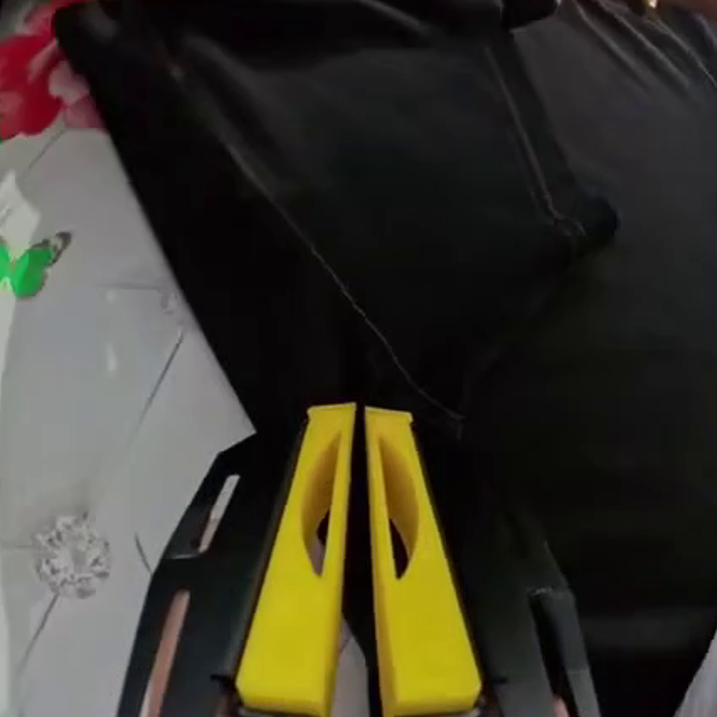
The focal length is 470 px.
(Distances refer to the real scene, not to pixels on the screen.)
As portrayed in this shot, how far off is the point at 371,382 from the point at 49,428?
14.7 cm

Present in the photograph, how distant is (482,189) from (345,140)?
0.076 m

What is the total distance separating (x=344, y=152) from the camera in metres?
0.232

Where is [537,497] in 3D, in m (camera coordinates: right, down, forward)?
(0.087, 0.066, 0.212)

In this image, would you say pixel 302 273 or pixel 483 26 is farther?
pixel 483 26

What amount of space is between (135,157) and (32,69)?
117 mm

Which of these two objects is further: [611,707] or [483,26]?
[483,26]

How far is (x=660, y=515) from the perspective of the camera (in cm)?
21.8

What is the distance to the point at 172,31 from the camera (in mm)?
235

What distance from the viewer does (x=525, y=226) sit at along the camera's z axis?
24.0 cm

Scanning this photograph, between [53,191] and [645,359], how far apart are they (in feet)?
1.083

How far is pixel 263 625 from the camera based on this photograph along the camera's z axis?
6.5cm

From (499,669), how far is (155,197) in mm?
234

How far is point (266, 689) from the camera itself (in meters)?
0.056

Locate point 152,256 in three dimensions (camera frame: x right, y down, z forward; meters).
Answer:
(-0.097, -0.049, 0.211)

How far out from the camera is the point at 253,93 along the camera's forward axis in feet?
0.756

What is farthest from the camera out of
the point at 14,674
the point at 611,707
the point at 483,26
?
the point at 483,26

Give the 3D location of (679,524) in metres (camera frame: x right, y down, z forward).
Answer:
(0.182, 0.089, 0.219)

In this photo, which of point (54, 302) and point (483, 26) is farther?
point (483, 26)

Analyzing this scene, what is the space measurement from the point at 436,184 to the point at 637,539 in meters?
0.215

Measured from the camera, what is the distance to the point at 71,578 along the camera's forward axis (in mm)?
171

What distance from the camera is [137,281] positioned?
20.7cm

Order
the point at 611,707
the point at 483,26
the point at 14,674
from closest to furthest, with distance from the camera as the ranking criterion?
the point at 14,674 → the point at 611,707 → the point at 483,26
